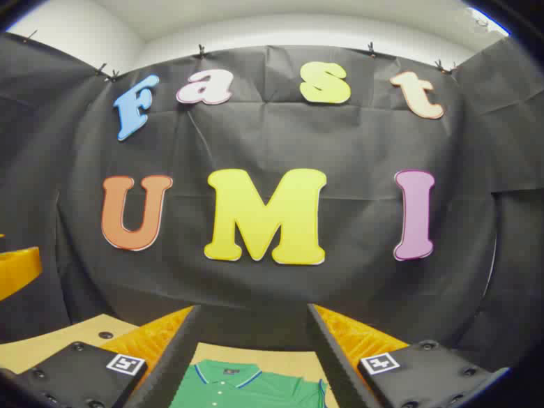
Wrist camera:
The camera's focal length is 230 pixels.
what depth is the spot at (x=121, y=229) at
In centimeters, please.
Approximately 64.7cm
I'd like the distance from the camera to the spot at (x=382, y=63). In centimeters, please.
Approximately 75.5cm
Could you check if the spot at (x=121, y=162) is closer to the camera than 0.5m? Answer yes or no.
No
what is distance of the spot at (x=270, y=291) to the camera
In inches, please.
Approximately 23.5in
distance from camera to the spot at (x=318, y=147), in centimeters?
Approximately 67.9cm
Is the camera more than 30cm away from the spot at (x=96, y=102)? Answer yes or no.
Yes
